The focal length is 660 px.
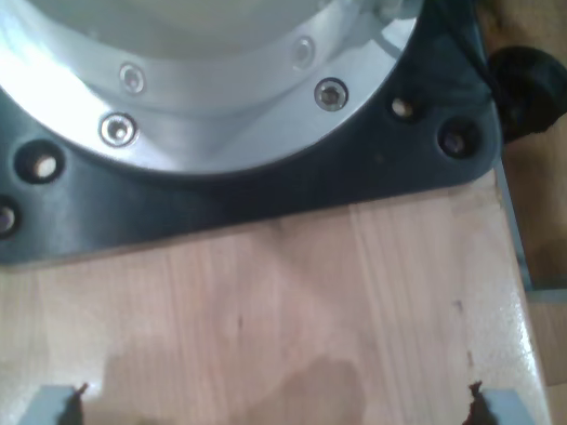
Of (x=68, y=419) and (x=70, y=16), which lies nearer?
(x=70, y=16)

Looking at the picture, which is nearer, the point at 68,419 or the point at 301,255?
the point at 68,419

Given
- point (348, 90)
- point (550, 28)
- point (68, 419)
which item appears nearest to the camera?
point (68, 419)

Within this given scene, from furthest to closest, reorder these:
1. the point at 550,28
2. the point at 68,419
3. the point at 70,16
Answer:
the point at 550,28 > the point at 68,419 > the point at 70,16

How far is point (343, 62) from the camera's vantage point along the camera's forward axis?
13.3 cm

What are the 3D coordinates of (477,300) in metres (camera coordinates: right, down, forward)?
(0.053, 0.024, 0.179)

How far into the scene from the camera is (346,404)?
6.89 inches

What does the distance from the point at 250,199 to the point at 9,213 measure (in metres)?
0.064

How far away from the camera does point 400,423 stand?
175 mm

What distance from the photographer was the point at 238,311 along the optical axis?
0.176 meters

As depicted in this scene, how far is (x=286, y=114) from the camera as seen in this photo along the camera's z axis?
0.147 meters

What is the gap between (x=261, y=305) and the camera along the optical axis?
177mm

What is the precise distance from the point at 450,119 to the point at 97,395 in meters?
0.119

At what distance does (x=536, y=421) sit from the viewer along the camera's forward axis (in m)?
0.177

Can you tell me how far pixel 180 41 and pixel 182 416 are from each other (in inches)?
4.32

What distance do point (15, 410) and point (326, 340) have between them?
0.268 feet

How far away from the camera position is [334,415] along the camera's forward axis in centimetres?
17.4

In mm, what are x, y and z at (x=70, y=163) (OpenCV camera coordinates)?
(-51, -12, 161)

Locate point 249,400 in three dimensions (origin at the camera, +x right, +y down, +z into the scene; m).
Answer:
(-0.009, 0.050, 0.174)

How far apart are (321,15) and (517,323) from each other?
114mm

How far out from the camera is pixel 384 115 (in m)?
0.164

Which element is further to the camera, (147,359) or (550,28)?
(550,28)

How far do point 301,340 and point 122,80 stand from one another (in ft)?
0.295
